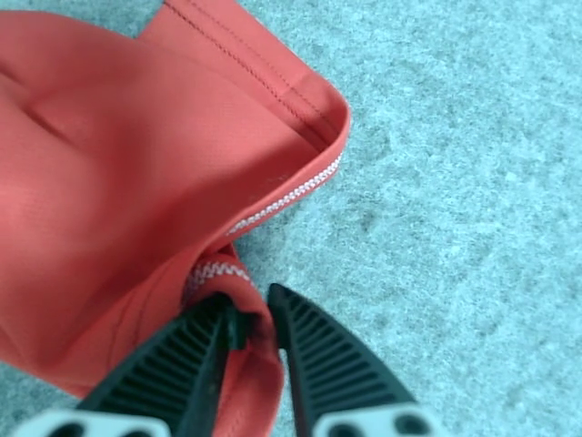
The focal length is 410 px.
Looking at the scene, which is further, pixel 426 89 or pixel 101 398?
pixel 426 89

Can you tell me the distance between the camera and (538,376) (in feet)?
0.539

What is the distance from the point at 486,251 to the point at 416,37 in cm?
10.1

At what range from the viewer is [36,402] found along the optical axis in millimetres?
150

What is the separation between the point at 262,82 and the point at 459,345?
0.128 meters

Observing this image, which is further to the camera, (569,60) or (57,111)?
(569,60)

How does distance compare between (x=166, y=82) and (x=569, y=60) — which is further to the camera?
(x=569, y=60)

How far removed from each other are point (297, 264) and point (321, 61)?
91mm

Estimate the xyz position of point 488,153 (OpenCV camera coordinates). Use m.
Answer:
(0.089, -0.027, 0.181)

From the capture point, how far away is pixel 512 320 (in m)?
0.168

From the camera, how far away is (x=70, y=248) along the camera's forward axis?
137 millimetres

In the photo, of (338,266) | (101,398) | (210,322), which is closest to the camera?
(101,398)

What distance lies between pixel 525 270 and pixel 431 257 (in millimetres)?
39

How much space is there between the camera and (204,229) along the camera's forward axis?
14.1 cm

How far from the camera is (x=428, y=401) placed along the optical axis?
0.160m

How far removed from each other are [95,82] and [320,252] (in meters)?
0.105

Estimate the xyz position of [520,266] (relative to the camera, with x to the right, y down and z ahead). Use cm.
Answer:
(9.8, 2.1, 17.2)

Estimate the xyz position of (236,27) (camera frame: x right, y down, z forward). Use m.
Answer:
(-0.018, -0.069, 0.154)

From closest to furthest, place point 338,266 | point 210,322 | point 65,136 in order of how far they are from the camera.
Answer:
point 210,322 → point 65,136 → point 338,266

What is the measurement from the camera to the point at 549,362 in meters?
0.166

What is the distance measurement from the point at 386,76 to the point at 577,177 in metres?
0.094

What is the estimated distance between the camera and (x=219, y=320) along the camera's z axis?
108mm

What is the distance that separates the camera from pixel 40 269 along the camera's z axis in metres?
0.135
